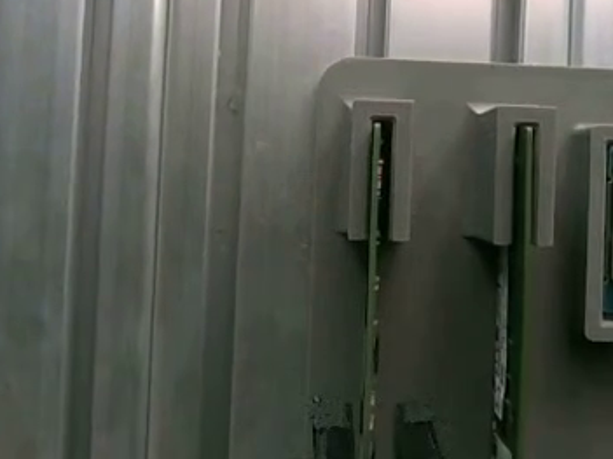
- Which one is closer up, the ram at (372, 260) or point (388, 20)?
- The ram at (372, 260)
- Distance of point (304, 273) from the lens?
- 19.9 centimetres
- depth from camera for point (378, 166)
- 17.0 centimetres
